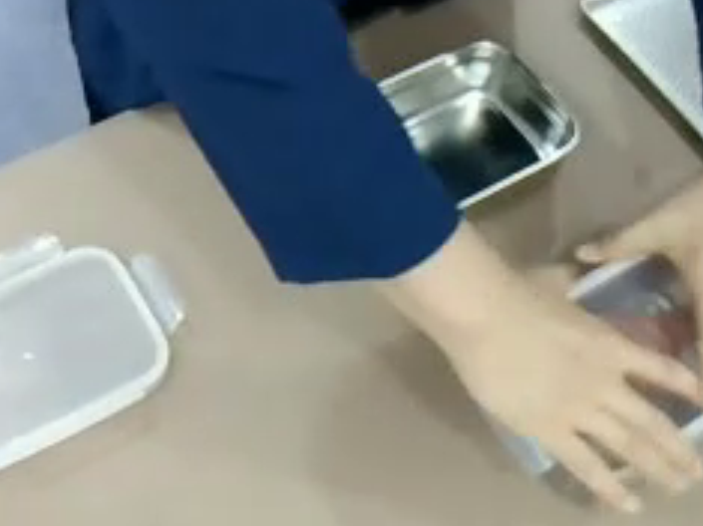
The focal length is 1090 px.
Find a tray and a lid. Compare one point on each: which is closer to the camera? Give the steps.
Tray: pixel (489, 130), depth ~ 86.8 cm
Lid: pixel (37, 342), depth ~ 76.3 cm
Comparison: 76.3 < 86.8
Closer to the camera: lid
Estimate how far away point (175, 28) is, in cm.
56.4
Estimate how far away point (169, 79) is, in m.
0.586
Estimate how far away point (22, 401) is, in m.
0.742
